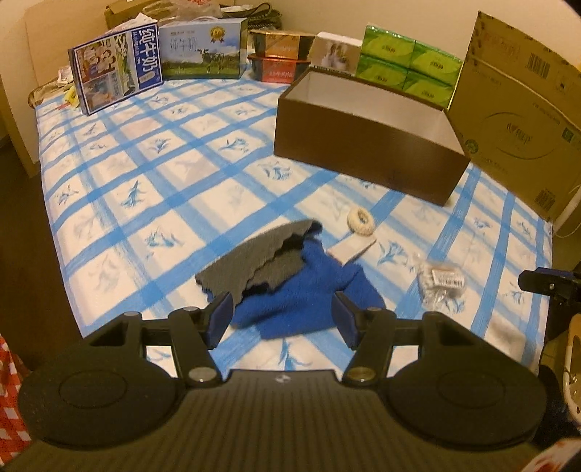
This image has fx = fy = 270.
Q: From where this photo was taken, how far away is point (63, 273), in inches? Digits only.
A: 11.6
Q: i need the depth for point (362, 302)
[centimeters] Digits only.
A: 30.3
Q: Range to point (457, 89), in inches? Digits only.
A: 20.0
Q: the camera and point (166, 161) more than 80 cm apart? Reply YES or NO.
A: NO.
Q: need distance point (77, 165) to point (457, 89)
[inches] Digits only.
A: 35.5
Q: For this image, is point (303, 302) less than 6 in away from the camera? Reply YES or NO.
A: NO.
